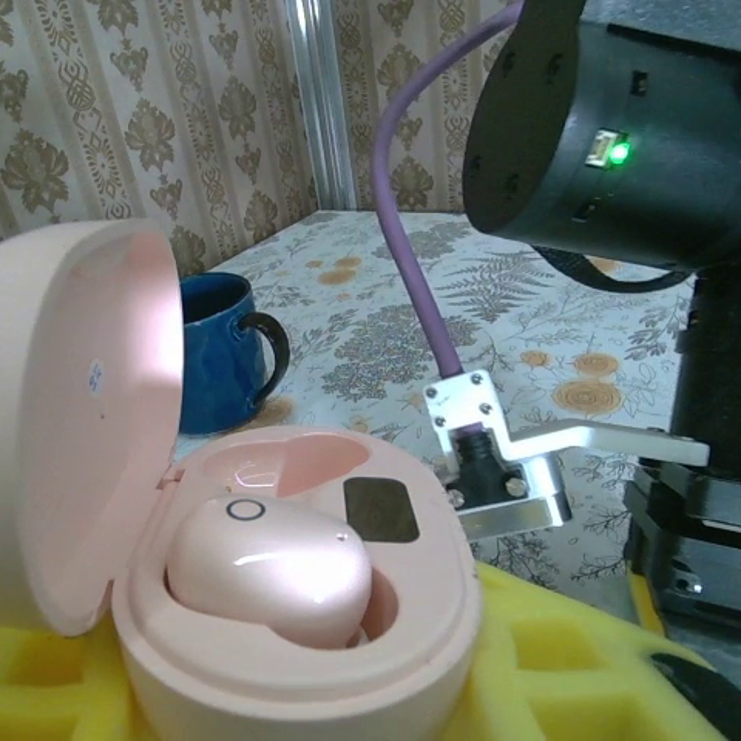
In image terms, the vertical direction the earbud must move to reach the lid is up.
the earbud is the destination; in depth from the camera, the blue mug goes closer
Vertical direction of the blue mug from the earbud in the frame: up
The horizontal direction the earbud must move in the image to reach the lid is left.
